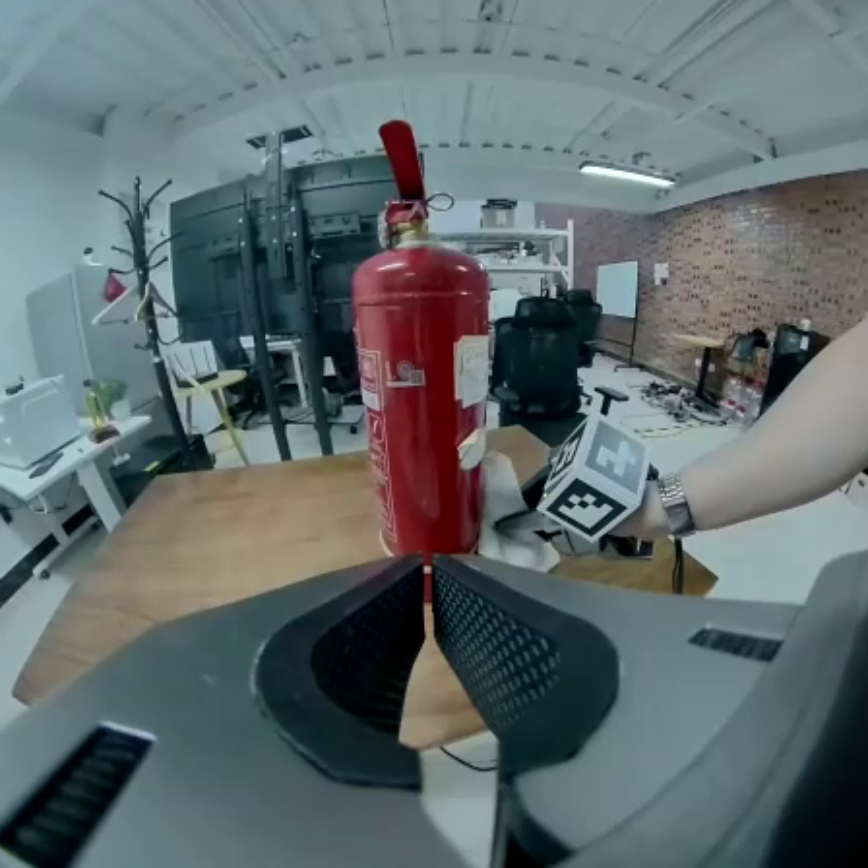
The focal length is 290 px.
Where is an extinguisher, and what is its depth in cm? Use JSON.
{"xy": [419, 398], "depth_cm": 23.8}
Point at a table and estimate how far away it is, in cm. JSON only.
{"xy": [204, 535], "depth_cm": 42.5}
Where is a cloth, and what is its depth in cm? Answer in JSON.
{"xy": [504, 506], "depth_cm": 33.9}
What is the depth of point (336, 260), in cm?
104.0
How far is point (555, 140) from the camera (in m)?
2.380
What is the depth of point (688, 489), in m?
0.196
